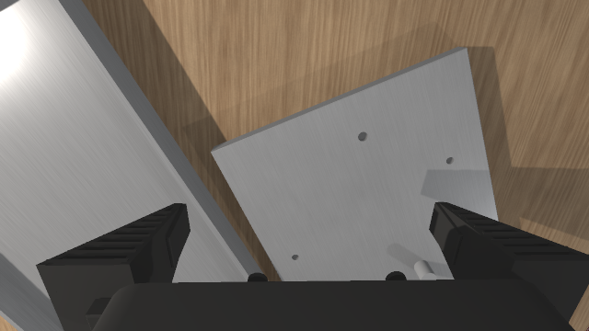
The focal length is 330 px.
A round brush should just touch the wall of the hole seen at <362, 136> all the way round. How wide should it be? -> about 0.6 cm
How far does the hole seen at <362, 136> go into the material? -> about 0.4 cm
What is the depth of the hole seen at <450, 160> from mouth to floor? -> about 0.3 cm
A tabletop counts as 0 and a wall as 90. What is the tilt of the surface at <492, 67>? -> about 0°
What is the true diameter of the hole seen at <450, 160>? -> about 0.5 cm
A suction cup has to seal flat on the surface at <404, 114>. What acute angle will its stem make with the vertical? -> about 0°
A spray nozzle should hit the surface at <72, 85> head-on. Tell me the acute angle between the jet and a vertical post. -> about 0°
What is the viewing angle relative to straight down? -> about 23°
